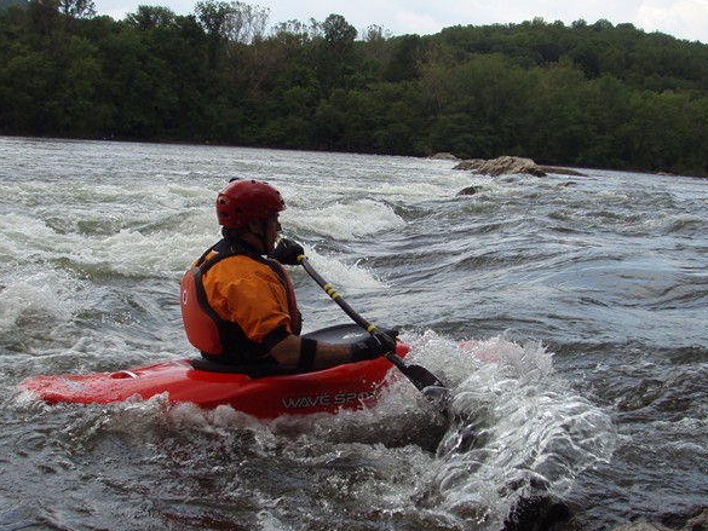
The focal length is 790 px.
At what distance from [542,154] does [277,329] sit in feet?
256

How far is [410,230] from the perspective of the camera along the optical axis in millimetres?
15248

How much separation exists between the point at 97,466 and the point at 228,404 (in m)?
0.84

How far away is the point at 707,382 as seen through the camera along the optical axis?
5588 mm

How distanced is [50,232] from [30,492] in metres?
8.07

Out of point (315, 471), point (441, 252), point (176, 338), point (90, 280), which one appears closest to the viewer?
point (315, 471)

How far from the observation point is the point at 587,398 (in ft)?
17.6

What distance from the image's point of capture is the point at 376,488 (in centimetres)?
386

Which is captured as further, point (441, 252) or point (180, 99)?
point (180, 99)

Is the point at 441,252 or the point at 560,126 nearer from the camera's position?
the point at 441,252

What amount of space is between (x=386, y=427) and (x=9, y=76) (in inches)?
2438

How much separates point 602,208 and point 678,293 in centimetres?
1118

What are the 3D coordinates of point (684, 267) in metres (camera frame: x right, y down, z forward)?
(4.33, 0.03, 10.37)

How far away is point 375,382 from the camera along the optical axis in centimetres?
488

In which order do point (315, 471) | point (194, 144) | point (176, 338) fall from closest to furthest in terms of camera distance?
1. point (315, 471)
2. point (176, 338)
3. point (194, 144)

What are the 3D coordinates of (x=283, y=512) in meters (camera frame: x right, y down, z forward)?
(-0.32, 1.11, 3.53)

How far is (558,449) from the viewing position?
4101 mm

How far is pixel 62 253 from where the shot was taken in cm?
976

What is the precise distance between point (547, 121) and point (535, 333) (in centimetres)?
7691

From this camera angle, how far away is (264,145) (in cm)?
7782

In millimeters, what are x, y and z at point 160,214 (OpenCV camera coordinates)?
(-3351, -876, 13863)

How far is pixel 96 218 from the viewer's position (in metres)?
12.8

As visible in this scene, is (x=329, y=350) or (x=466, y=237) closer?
(x=329, y=350)
